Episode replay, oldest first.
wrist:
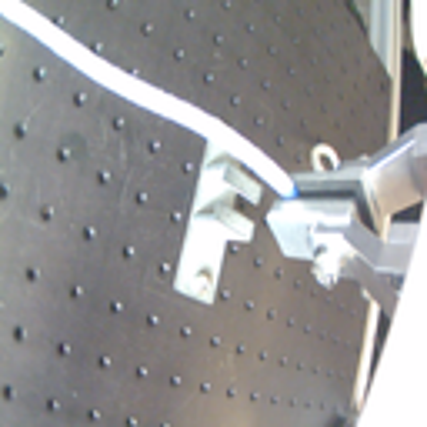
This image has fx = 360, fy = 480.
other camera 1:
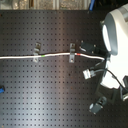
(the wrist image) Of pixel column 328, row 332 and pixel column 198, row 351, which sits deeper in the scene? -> Pixel column 328, row 332
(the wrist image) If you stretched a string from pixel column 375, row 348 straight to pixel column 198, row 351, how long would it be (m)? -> 0.255 m
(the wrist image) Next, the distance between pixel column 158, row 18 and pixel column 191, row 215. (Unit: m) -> 0.097 m
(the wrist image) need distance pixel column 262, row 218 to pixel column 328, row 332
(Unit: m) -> 0.120 m
